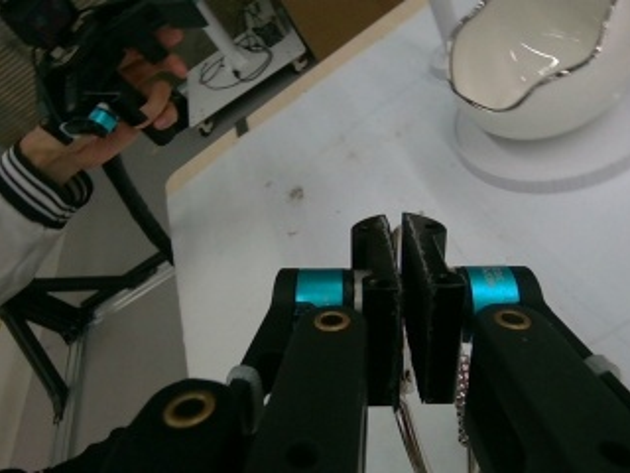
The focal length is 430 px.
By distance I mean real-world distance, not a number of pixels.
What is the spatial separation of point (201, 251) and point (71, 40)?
0.800 ft

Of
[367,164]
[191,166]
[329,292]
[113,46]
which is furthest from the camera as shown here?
[191,166]

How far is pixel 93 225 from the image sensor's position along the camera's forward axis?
91.09 inches

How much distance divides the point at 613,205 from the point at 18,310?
69.93 inches

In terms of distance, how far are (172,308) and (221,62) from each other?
64.08 inches

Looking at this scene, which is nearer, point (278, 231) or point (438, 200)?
point (438, 200)

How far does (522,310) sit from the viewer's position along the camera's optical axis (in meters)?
0.067

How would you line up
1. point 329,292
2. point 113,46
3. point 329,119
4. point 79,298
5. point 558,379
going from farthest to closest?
point 79,298, point 329,119, point 113,46, point 329,292, point 558,379

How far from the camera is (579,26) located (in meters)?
0.300

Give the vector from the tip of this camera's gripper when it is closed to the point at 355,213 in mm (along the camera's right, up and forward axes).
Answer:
(21, 28, 299)

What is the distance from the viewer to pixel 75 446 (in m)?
1.398

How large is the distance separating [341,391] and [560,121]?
0.988 ft

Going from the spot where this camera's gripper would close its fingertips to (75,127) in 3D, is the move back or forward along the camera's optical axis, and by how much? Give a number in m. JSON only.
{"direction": "forward", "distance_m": 0.191}

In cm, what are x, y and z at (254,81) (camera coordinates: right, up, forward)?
(-30.1, 78.7, 220.3)

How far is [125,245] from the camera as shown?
2.007 m

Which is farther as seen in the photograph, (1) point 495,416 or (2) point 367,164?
(2) point 367,164

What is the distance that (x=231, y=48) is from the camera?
7.523ft

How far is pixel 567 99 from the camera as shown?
0.265 meters

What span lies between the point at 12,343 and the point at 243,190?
1963 mm

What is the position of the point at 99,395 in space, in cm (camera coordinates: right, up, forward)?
(-71.2, -52.7, 147.8)

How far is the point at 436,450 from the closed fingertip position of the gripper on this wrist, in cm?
20.2

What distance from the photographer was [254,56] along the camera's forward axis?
235.5cm

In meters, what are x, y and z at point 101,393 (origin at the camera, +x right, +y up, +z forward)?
(-0.708, -0.522, 1.483)

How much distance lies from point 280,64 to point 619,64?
2.090m

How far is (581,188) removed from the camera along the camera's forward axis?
0.300 metres

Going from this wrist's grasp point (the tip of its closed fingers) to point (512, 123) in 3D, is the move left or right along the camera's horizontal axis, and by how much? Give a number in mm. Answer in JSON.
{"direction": "right", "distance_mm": 122}

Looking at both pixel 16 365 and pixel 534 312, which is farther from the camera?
pixel 16 365
